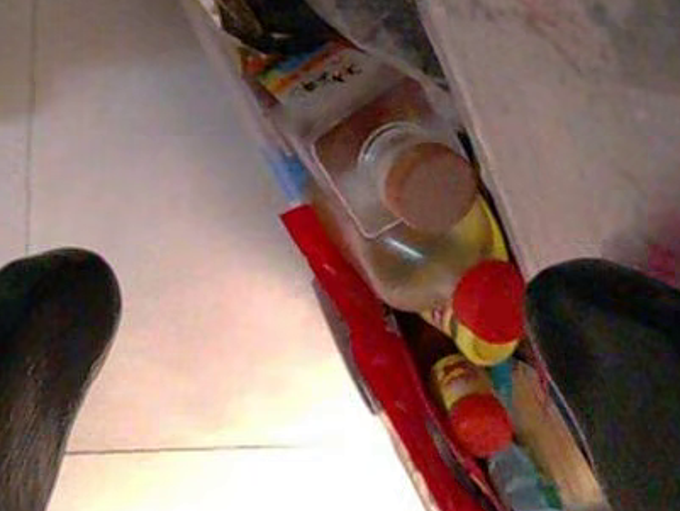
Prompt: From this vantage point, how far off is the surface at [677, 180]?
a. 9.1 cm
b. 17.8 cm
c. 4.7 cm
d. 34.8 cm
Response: a

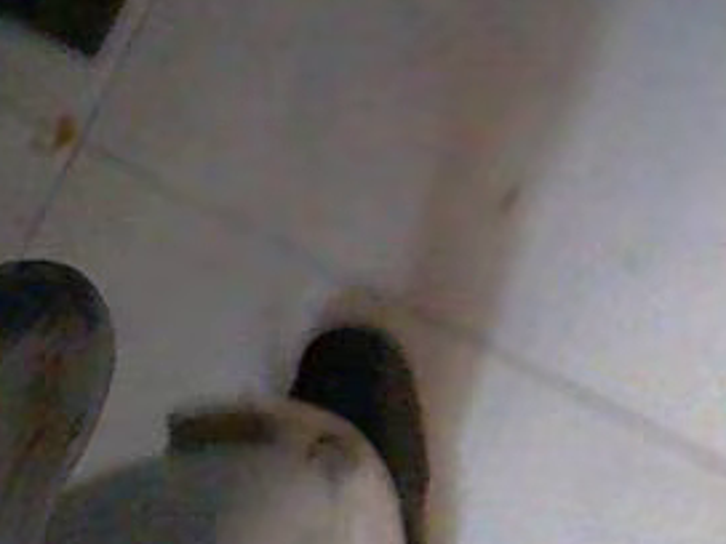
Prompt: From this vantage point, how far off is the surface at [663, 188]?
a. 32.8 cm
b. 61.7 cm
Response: b

